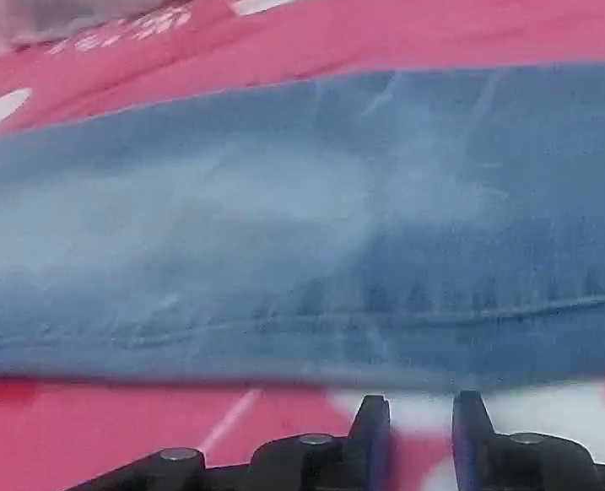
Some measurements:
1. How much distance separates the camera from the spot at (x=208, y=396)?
18.0 centimetres
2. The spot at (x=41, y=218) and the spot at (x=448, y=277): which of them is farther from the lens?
The spot at (x=41, y=218)
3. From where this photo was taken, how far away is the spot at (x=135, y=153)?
30.8 centimetres
